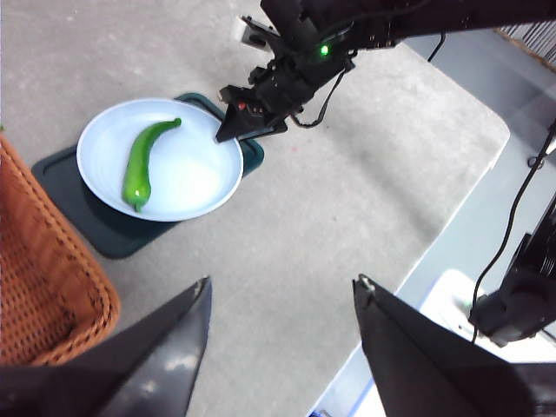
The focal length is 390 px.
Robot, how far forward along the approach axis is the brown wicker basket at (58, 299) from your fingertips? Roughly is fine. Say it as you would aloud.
twenty-three centimetres
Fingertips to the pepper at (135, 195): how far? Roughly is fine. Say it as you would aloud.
thirty-nine centimetres
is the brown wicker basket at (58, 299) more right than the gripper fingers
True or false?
false
